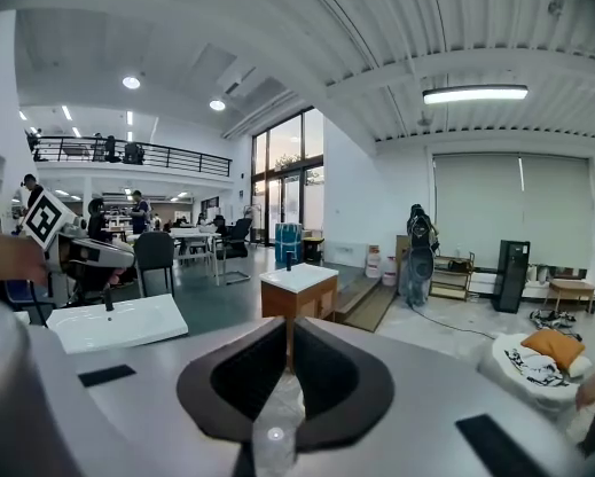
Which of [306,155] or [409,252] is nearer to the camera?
[409,252]

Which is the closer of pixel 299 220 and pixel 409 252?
pixel 409 252

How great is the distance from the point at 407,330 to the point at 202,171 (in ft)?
26.34

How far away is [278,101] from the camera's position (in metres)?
4.62

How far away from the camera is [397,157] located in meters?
3.06

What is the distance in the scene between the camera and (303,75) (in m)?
1.42

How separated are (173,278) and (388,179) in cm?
434.1

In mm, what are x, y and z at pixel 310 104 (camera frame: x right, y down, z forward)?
(419, -4187, 4646)

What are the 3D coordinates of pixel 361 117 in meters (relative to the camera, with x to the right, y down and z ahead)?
(1.055, -1.961, 2.400)

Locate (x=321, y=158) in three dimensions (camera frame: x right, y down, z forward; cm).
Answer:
(67.1, -219.3, 451.3)

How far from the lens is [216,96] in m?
4.42

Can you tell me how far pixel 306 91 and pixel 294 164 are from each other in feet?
11.92

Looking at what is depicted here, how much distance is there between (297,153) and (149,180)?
534.4 centimetres

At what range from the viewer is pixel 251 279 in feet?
8.83

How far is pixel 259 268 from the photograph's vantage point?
330.2 cm

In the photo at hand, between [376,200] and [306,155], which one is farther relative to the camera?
[306,155]

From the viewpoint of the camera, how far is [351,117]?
225.6cm

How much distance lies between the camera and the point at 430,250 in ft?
6.79

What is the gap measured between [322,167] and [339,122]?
237.8 cm

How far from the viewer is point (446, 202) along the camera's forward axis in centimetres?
261.7

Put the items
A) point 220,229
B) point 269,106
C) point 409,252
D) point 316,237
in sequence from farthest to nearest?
point 220,229
point 269,106
point 316,237
point 409,252

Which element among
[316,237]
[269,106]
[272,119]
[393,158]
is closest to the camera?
[393,158]

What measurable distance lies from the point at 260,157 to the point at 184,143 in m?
3.17
